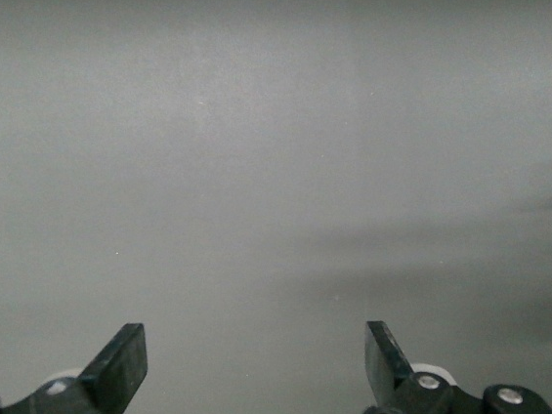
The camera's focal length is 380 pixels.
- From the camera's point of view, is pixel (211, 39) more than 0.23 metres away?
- Yes.
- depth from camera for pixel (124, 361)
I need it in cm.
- 13.2 centimetres.
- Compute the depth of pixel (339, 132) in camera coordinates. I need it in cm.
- 51.7 centimetres.
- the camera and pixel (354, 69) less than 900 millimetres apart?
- Yes.
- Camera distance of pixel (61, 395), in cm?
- 10.3 centimetres.
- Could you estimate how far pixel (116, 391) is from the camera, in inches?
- 5.0 inches.
